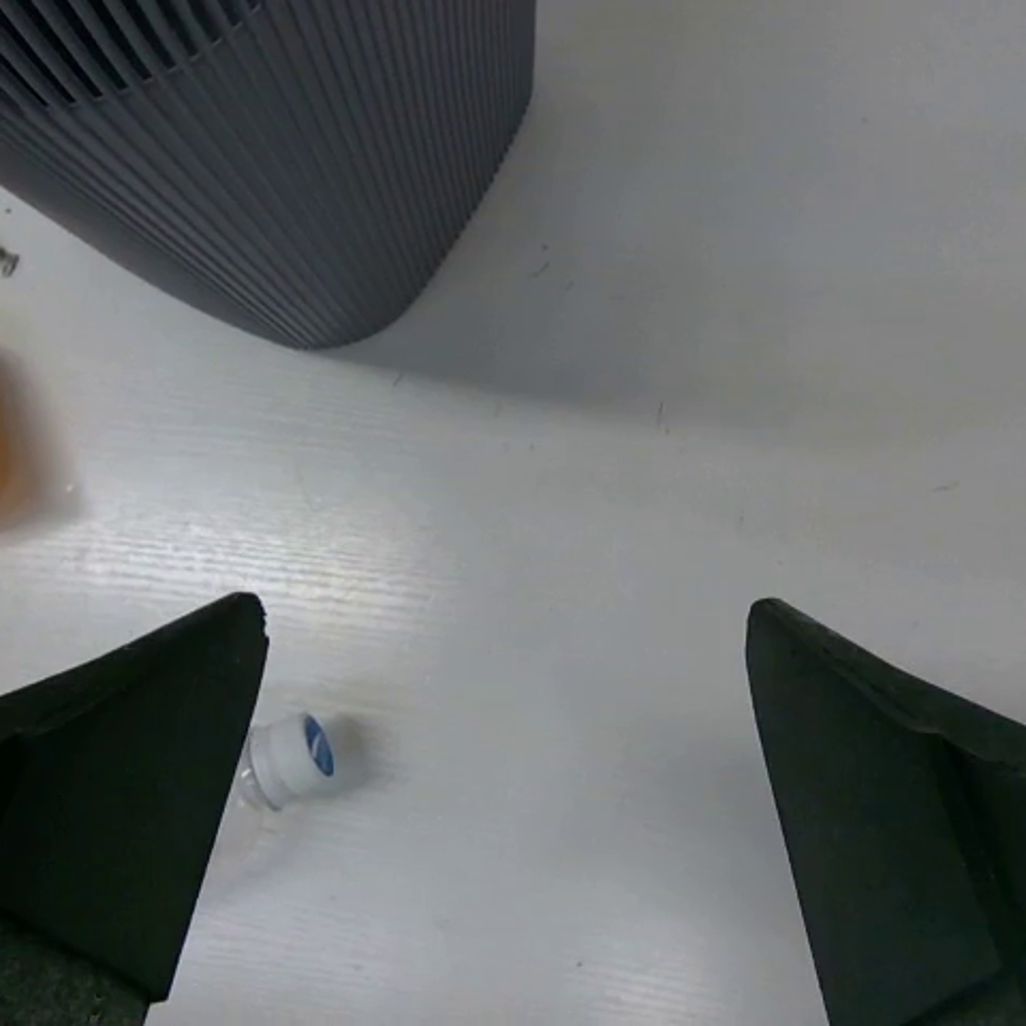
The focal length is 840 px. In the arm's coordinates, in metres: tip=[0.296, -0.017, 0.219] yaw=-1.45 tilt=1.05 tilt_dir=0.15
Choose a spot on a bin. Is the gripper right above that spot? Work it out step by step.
Bin: at (259, 129)
Spot straight below the gripper: (550, 640)
Error right in the picture ≈ -0.068 m
Error up in the picture ≈ 0.127 m
Picture right, in the arm's axes = (cos(yaw), sin(yaw)) = (cos(-1.45), sin(-1.45)) = (0.121, -0.993)
Picture up, in the arm's axes = (-sin(yaw), cos(yaw)) = (0.993, 0.121)
Move = error right × picture right + error up × picture up = -0.068 × (0.121, -0.993) + 0.127 × (0.993, 0.121) = (0.118, 0.083) m
Goal = tip + move = (0.296, -0.017) + (0.118, 0.083) = (0.414, 0.066) m
Length of the move = √(0.118² + 0.083²) = 0.144 m
Lined up (within 0.02 m)? 0.144 ≥ 0.02, so no
